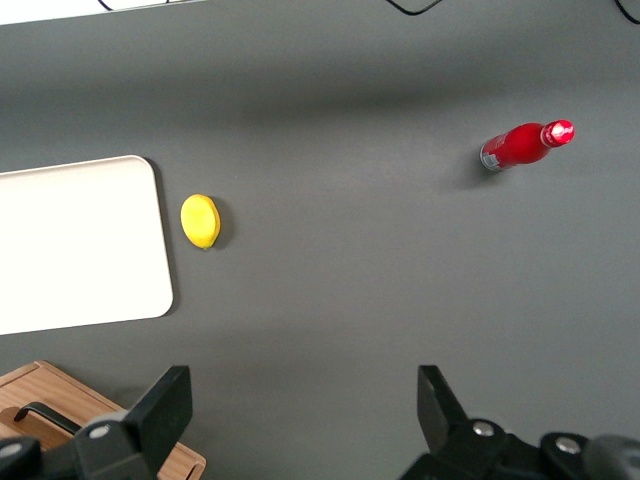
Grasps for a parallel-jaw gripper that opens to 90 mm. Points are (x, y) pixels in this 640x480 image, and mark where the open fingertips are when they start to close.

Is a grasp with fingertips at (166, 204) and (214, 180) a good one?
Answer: No

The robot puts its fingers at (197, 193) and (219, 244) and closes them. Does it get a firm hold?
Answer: Yes

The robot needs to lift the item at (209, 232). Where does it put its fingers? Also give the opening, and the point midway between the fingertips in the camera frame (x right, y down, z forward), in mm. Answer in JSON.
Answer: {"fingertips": [[181, 234], [229, 210]], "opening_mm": 89, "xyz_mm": [-195, -30, 630]}

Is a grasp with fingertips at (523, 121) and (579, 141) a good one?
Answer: Yes

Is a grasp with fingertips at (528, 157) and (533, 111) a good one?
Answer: No

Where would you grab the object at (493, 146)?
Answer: [[539, 120], [549, 156]]

